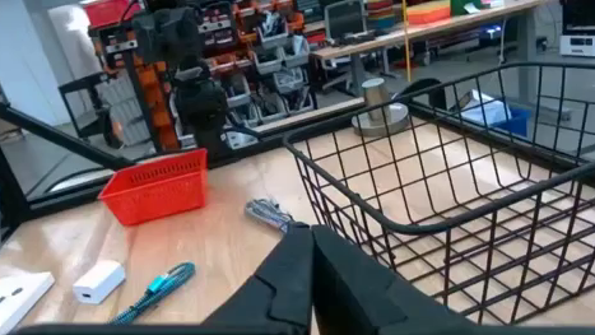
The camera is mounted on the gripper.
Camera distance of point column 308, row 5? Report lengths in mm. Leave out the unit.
4886
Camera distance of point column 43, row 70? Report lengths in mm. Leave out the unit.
4633
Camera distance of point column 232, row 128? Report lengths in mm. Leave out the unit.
757
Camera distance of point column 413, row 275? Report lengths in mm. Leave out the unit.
353
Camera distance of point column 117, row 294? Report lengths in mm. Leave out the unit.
416
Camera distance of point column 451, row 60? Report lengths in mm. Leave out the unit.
4727
